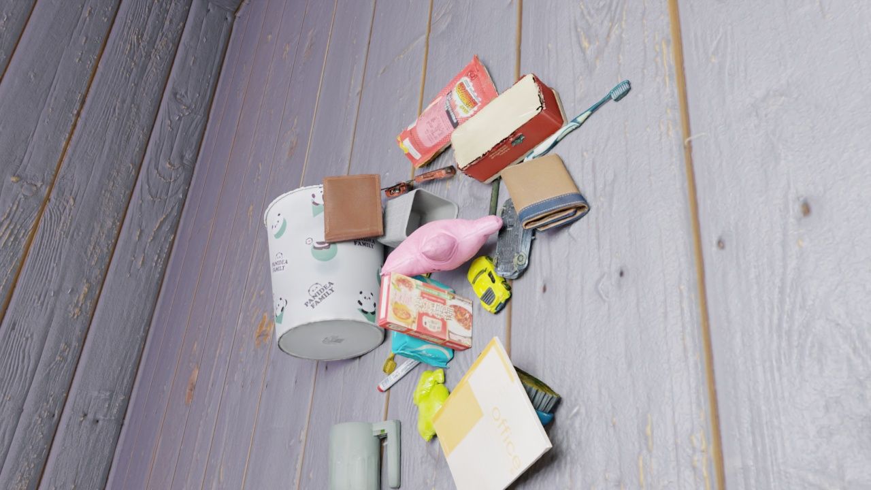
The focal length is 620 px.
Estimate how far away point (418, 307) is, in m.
0.88
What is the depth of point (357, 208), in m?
1.04
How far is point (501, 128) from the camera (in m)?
0.89
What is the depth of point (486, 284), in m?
0.89
